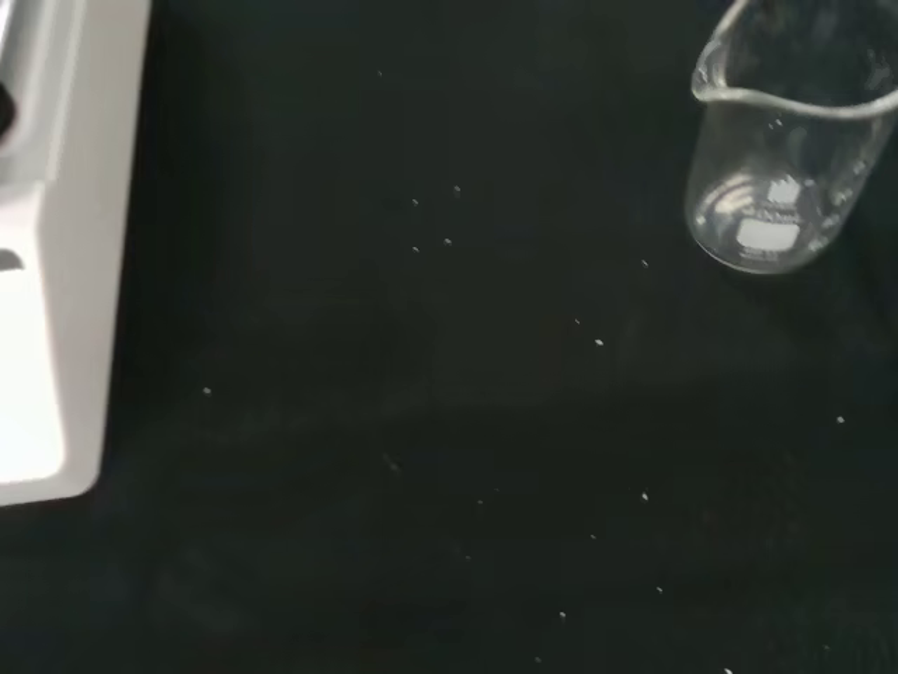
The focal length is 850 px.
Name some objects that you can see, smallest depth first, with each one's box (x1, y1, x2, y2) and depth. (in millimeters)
clear glass beaker: [686, 0, 898, 274]; 254 mm
white electronic device: [0, 0, 150, 505]; 278 mm

